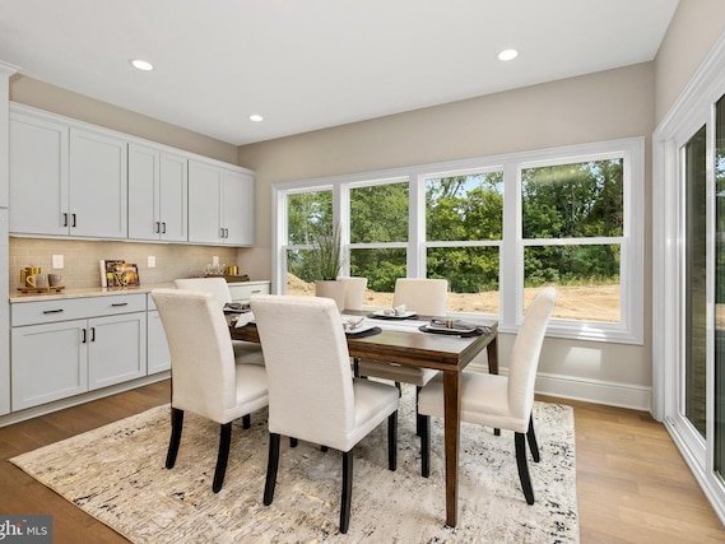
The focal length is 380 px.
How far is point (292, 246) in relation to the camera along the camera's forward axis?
4935 mm

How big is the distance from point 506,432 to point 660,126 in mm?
2376

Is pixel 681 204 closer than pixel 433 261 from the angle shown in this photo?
Yes

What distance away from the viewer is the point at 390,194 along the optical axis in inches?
165

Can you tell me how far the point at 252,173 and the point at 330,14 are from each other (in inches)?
117

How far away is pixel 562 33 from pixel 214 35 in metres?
2.38

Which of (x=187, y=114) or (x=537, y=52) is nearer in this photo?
(x=537, y=52)

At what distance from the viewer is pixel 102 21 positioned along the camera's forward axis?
8.20 feet

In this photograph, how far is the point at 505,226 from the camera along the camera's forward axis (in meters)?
3.51

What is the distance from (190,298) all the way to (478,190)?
2.85 meters

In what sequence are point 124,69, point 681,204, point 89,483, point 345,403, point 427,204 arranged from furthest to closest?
point 427,204 > point 124,69 > point 681,204 > point 89,483 > point 345,403

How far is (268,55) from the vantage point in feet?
9.56

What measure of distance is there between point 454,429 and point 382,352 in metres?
0.46

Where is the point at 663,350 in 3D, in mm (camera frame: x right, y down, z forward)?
(2165, 569, 2702)

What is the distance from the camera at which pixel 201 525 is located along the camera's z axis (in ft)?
5.62

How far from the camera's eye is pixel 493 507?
1.81m

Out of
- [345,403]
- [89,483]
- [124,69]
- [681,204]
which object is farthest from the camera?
[124,69]

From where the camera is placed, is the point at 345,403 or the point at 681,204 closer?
the point at 345,403

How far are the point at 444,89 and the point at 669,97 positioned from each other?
168 cm

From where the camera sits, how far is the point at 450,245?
12.6 ft

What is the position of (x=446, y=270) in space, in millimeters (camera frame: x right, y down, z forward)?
(858, -12, 3874)

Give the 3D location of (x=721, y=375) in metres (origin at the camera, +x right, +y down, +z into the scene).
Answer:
(1.77, 0.51, 1.84)

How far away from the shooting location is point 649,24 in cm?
247
